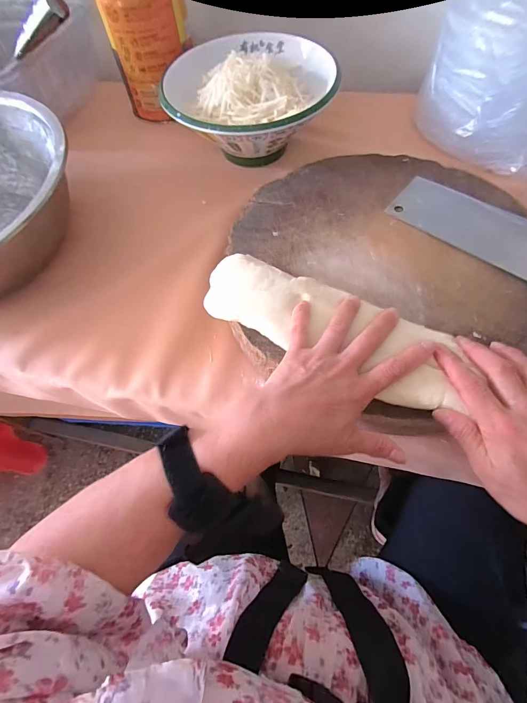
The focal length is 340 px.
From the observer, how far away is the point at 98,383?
0.381 m

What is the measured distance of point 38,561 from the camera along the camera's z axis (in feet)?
0.589

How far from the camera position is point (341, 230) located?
1.321 feet

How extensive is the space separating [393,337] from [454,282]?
0.119m

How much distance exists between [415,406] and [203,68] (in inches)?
21.08

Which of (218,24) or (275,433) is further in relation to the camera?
(218,24)

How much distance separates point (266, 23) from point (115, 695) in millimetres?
823

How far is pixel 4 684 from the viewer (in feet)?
0.494

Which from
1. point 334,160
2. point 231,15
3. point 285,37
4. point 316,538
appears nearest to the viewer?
point 334,160

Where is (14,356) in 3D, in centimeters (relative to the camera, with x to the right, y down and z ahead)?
(-28.6, 0.6, 39.6)

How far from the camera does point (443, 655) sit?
30.0cm

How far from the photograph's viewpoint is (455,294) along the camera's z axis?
1.160 ft

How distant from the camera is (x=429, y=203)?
16.00 inches

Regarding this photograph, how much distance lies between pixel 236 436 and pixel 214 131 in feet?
1.223

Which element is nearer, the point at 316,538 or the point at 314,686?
the point at 314,686

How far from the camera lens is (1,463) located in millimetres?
971

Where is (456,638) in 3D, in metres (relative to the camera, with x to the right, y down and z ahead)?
(0.184, 0.274, 0.329)

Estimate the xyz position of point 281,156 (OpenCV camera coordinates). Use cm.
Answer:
(2.8, -30.4, 53.7)

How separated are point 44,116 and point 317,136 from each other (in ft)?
1.252

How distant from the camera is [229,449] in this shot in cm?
22.7

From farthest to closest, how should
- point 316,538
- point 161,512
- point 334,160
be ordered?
point 316,538
point 334,160
point 161,512

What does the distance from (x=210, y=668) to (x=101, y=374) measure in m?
0.286

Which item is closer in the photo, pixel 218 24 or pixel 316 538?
pixel 218 24
